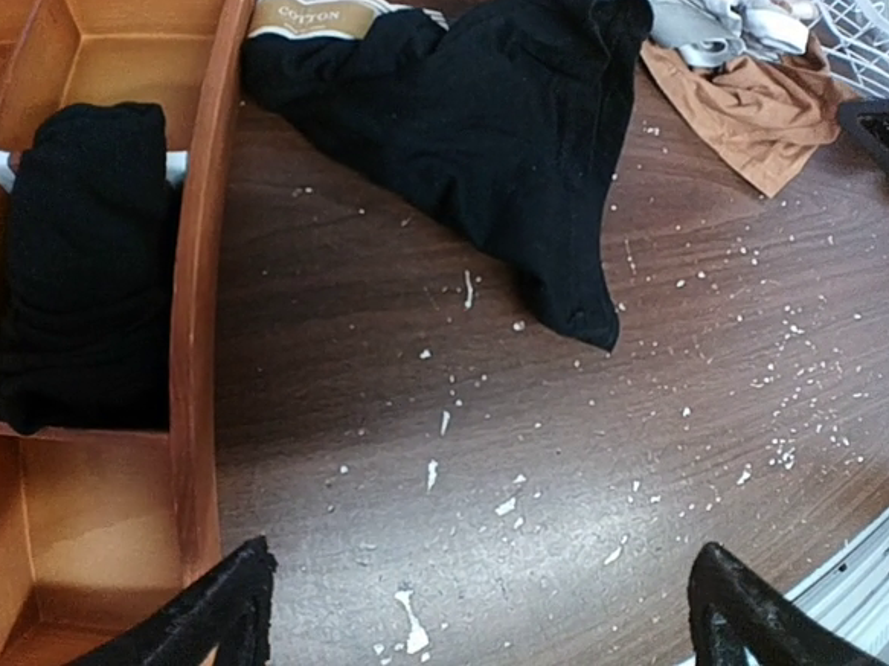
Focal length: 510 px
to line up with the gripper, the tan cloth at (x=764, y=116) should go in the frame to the left.
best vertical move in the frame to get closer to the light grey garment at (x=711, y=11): up
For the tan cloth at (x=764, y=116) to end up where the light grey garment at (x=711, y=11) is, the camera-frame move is 36 mm to the left, 62 mm up and 16 mm back.
